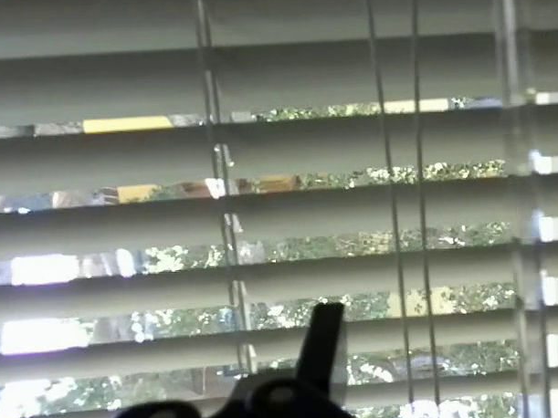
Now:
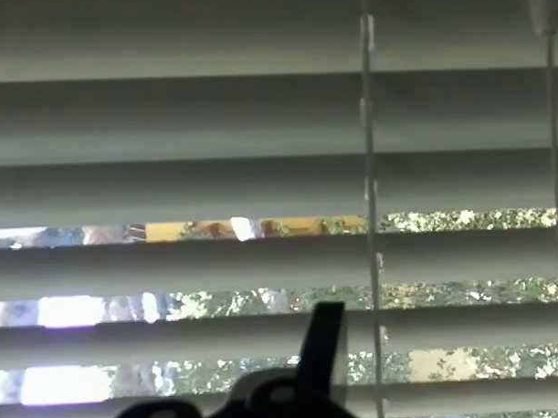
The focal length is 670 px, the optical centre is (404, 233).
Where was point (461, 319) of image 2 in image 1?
[312, 203]
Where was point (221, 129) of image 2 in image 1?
[66, 26]
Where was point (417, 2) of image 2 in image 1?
out of view
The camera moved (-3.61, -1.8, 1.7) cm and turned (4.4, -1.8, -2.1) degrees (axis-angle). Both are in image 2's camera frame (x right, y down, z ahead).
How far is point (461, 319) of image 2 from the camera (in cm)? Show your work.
In image 1: (312, 203)
Lens distortion: small
Without the rotation = (312, 203) rotated by (-4.4, 1.8, 2.1) degrees = (334, 252)
Disparity in x = 334 - 461 = -127 px
Pixels from centre = 334 - 404 = -70 px
Depth = (focal length * move right - pixels from centre * move ahead) / disparity = (670 * (-3.61) - (-70) * 1.7) / (-127) = (-2418.7 - (-119)) / (-127) = -2299.7 / (-127) = 18.1 cm
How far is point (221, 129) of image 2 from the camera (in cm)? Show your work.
In image 1: (66, 26)
Lens distortion: small
Without the rotation = (66, 26) rotated by (-4.4, 1.8, 2.1) degrees = (105, 72)
Disparity in x = 105 - 221 = -116 px
Pixels from centre = 105 - 404 = -299 px
Depth = (focal length * move right - pixels from centre * move ahead) / disparity = (670 * (-3.61) - (-299) * 1.7) / (-116) = (-2418.7 - (-508.3)) / (-116) = -1910.4 / (-116) = 16.5 cm
